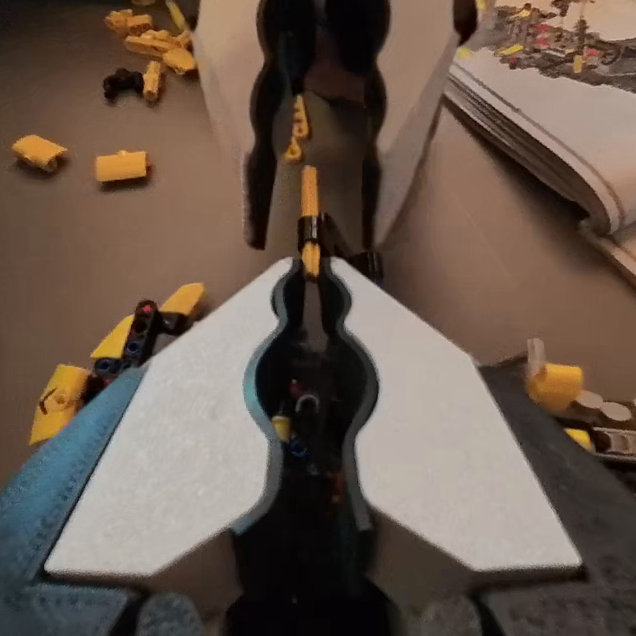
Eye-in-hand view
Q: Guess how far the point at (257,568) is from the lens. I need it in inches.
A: 3in or so.
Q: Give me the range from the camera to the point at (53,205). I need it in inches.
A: It's 10in away.
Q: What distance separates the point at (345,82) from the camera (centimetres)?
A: Around 23cm.
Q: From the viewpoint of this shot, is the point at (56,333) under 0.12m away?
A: no
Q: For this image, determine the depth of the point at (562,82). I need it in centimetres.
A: Estimated at 26cm.
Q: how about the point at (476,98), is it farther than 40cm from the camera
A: no
